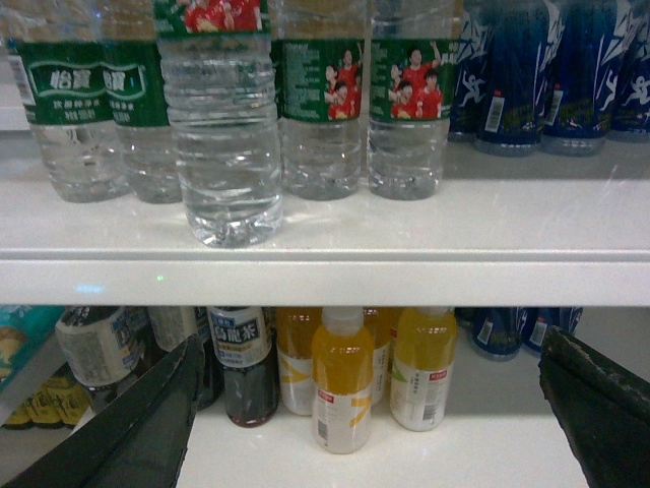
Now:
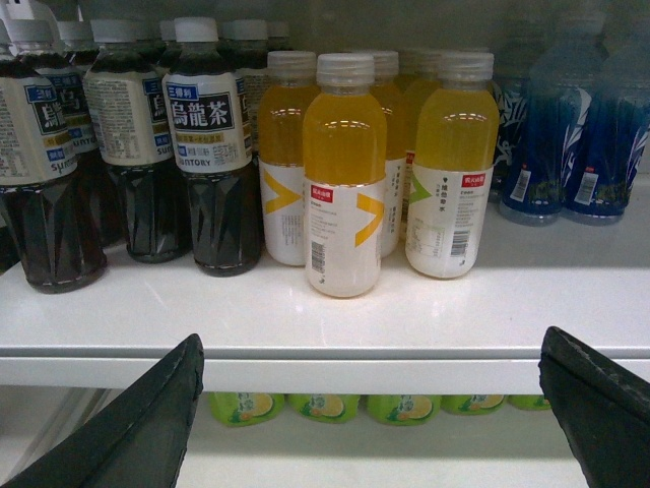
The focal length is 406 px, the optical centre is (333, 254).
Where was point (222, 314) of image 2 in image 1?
[250, 470]
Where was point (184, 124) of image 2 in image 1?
[223, 339]
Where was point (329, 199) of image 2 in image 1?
[331, 401]
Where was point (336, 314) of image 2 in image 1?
[336, 471]
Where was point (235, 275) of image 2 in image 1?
[258, 425]
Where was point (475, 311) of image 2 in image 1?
[440, 468]
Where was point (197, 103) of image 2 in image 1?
[234, 329]
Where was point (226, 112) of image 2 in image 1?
[255, 329]
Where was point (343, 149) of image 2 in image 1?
[341, 370]
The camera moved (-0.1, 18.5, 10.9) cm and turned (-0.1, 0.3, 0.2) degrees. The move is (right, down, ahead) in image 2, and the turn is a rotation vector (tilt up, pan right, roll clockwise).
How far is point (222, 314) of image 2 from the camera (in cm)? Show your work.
Match in image 1: (250, 470)
Lens distortion: small
With the camera's turn undone = (250, 470) rotated by (0.1, -0.3, -0.2) degrees = (249, 470)
Shift in y = 470 − 314 = 156 px
Pixels from centre = 470 − 254 = 216 px
Depth = (focal length × move down − pixels from centre × move ahead) / shift = (406 × 18.5 − 216 × 10.9) / 156 = (7511 − 2354.4) / 156 = 5156.6 / 156 = 33.1 cm
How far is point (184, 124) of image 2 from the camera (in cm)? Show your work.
Match in image 1: (223, 339)
Lens distortion: small
With the camera's turn undone = (223, 339) rotated by (0.1, -0.3, -0.2) degrees = (221, 339)
Shift in y = 339 − 124 = 215 px
Pixels from centre = 339 − 254 = 85 px
Depth = (focal length × move down − pixels from centre × move ahead) / shift = (406 × 18.5 − 85 × 10.9) / 215 = (7511 − 926.5) / 215 = 6584.5 / 215 = 30.6 cm
